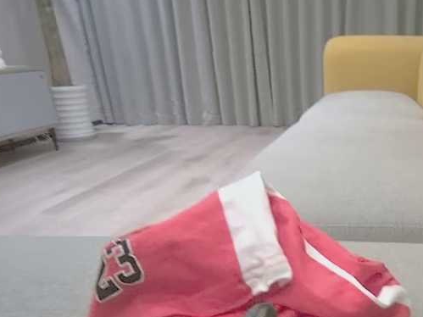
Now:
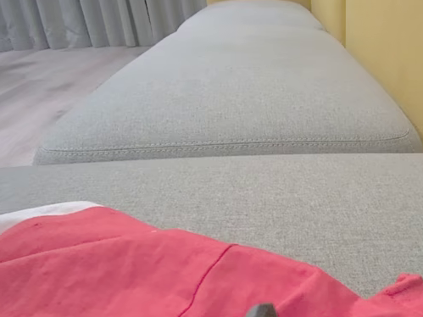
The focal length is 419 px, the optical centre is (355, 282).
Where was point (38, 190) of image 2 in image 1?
hidden
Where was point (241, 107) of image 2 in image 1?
[367, 195]
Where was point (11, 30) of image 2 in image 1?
[159, 107]
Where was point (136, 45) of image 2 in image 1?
[258, 125]
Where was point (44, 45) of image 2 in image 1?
[183, 121]
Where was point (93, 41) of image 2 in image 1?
[224, 120]
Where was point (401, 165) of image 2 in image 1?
out of view
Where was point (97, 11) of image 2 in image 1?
[230, 96]
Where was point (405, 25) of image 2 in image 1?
out of view
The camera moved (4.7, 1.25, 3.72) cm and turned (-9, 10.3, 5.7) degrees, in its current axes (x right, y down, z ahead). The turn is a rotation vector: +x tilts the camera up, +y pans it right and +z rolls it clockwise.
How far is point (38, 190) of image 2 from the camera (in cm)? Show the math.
In image 1: hidden, so can't triangulate
Depth by eye ≈ 32.5 cm
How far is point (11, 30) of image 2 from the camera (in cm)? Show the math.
In image 1: (159, 107)
Lens distortion: too large to triangulate
Depth by eye ≈ 287.1 cm
